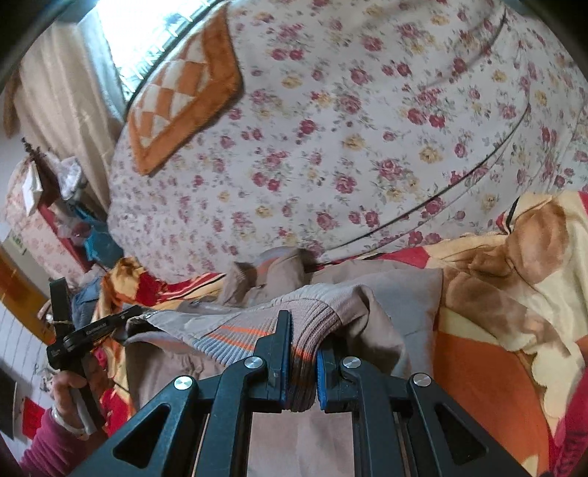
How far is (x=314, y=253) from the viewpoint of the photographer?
13.85 inches

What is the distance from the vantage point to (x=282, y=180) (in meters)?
0.347

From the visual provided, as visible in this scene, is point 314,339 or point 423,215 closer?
point 314,339

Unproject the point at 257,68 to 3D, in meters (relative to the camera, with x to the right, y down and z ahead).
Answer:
(-0.059, -0.278, 0.293)

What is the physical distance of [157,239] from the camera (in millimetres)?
590

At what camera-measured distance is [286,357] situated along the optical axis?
0.080 meters

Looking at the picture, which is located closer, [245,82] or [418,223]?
[418,223]

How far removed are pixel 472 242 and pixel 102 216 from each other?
5.203ft

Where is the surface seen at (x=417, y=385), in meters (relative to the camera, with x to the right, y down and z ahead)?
(0.043, 0.049, 0.058)

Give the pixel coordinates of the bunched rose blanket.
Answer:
(516, 256)

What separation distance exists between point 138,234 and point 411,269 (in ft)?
2.632

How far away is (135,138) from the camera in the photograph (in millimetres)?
464

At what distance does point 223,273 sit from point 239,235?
0.109 meters

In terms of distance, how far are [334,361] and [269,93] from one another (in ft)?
1.209

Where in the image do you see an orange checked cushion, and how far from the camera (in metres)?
(183, 97), 0.353 metres

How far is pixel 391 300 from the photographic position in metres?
0.190

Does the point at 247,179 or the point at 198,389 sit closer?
the point at 198,389

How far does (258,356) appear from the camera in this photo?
3.25 inches

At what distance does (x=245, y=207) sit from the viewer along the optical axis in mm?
391
